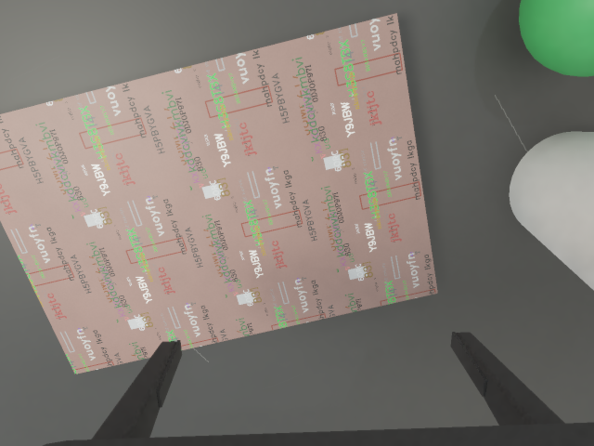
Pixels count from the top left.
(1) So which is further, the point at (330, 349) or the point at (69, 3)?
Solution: point at (330, 349)
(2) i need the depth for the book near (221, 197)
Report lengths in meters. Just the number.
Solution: 0.212
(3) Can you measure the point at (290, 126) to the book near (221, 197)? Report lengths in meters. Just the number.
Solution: 0.048
